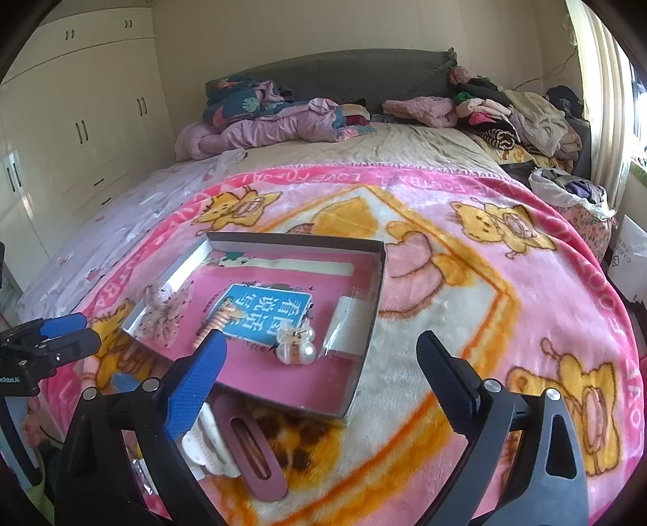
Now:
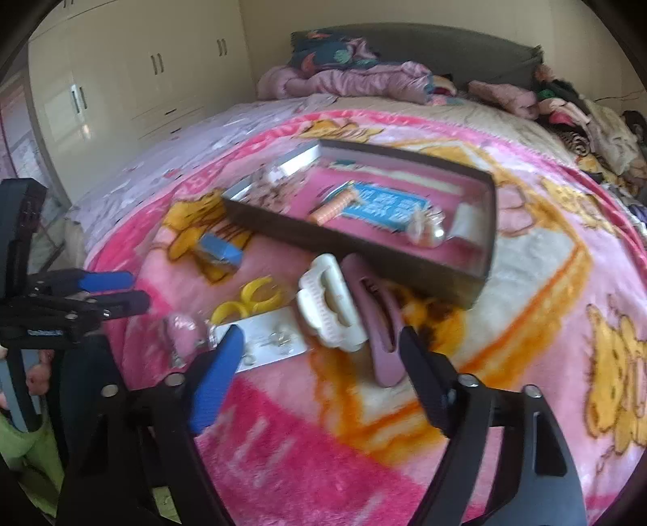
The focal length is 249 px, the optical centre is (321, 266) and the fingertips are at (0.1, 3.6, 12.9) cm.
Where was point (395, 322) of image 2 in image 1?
[266, 455]
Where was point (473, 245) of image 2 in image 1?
[350, 355]
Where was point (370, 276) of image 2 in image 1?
[239, 415]
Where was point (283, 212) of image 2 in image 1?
[170, 344]
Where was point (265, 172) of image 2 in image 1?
[154, 294]
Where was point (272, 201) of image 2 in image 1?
[162, 329]
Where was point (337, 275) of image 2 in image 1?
[209, 420]
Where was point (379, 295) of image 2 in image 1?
[250, 432]
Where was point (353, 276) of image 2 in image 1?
[223, 419]
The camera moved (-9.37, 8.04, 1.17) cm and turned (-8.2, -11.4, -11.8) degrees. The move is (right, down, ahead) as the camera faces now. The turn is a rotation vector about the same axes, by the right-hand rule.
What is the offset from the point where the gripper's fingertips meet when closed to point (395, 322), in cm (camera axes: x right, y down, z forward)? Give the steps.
Same point in image 1: (266, 455)
Lens distortion: too large to triangulate
Depth by eye ~ 17.2 cm
Right of the camera ~ 5.4 cm
Down from the camera ~ 4.1 cm
From the fingertips = (right, down, depth) - fingertips = (5.4, 4.1, 17.2) - (0.1, 3.6, 12.9) = (5.3, 0.5, 4.3) cm
Is that point where the fingertips would close? no
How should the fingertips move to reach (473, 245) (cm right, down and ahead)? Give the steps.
Same point in image 1: (350, 355)
Lens distortion: too large to triangulate
Depth by eye ~ 21.2 cm
Right of the camera ~ 15.1 cm
Down from the camera ~ -2.1 cm
From the fingertips = (right, down, depth) - fingertips = (15.1, -2.1, 21.2) - (0.1, 3.6, 12.9) = (15.0, -5.7, 8.3) cm
Is that point where the fingertips would close? no
